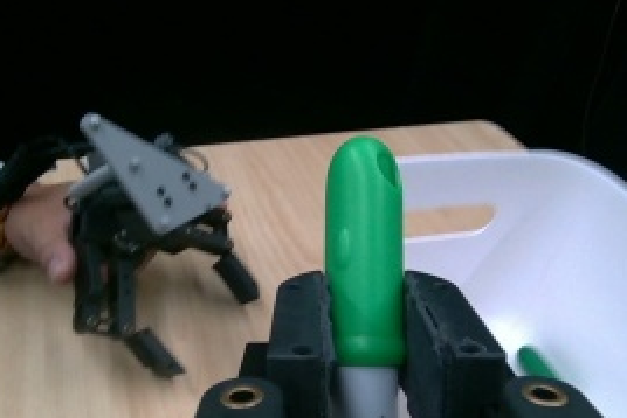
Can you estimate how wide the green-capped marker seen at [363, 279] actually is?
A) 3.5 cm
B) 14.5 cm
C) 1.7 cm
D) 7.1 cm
C
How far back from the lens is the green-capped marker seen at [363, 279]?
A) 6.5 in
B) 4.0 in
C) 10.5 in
B
